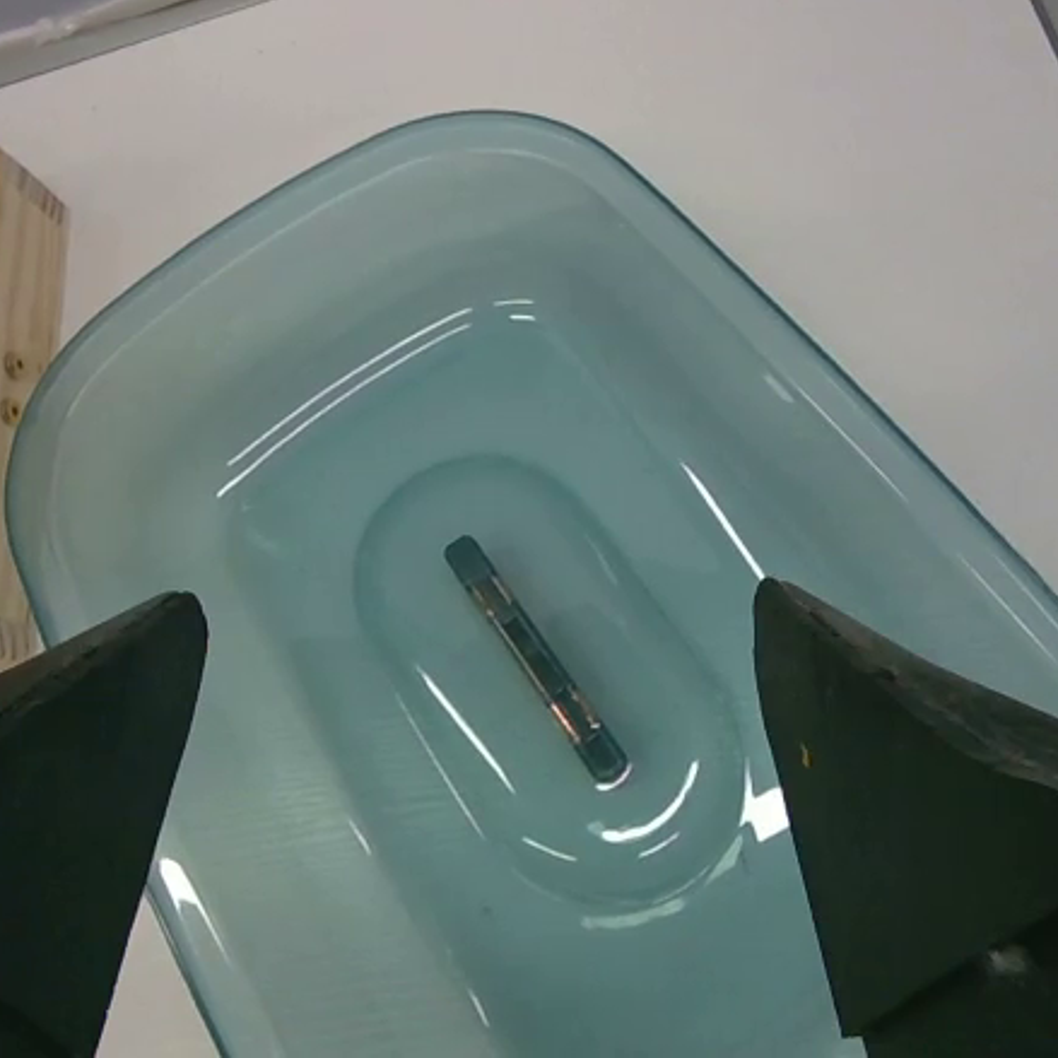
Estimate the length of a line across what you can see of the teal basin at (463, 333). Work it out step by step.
Real size ≈ 25.8 cm
Edge pixels: (184, 968), (821, 354)
Apparent size = sqrt((821 - 184)^2 + (968 - 354)^2) = 885 px
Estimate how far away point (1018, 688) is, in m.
0.269
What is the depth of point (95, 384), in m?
0.345
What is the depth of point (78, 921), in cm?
10.5
